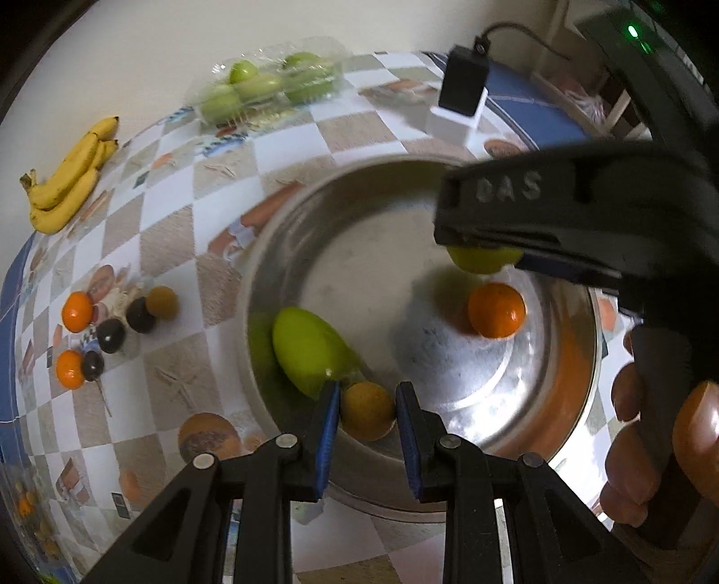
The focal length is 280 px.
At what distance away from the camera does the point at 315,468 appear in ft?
0.237

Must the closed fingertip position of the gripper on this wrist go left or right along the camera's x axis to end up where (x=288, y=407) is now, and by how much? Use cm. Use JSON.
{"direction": "left", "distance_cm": 4.1}

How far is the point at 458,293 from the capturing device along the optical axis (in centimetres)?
18.0

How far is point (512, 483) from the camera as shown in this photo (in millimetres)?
62

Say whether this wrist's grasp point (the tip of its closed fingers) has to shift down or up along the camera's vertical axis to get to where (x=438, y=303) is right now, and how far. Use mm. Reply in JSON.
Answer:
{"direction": "up", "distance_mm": 43}

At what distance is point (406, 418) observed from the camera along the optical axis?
9.8cm

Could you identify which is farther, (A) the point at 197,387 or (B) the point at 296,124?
(B) the point at 296,124

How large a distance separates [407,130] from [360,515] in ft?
1.066

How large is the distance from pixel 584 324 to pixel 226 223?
28.1 centimetres

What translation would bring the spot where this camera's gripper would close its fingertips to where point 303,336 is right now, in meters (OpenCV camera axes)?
(-0.031, -0.024, 0.010)

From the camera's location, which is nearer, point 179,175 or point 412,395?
point 412,395

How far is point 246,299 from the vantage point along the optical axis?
0.143 m

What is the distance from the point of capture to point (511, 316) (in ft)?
0.469

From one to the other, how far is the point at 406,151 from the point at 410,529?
11.78 inches

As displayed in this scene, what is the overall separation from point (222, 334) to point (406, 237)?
146 mm

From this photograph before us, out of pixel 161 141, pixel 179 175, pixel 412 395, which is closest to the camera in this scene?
pixel 412 395

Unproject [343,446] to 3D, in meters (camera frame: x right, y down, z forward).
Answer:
(-0.012, 0.074, 0.145)

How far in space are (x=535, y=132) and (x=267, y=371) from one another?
39.3 cm

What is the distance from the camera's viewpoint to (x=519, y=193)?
0.051 metres

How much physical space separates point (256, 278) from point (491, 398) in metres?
0.163

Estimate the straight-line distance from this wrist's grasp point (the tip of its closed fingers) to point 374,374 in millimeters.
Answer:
35

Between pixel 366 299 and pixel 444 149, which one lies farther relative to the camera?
pixel 444 149

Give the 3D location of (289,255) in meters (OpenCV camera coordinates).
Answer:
(-0.047, -0.038, 0.166)

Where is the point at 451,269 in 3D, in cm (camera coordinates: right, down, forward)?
(6.1, -3.2, 18.4)

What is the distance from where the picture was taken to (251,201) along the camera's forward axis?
0.199 metres

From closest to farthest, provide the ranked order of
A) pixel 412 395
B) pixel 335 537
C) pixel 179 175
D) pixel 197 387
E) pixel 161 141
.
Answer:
1. pixel 412 395
2. pixel 335 537
3. pixel 197 387
4. pixel 179 175
5. pixel 161 141

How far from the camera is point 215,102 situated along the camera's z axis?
0.199m
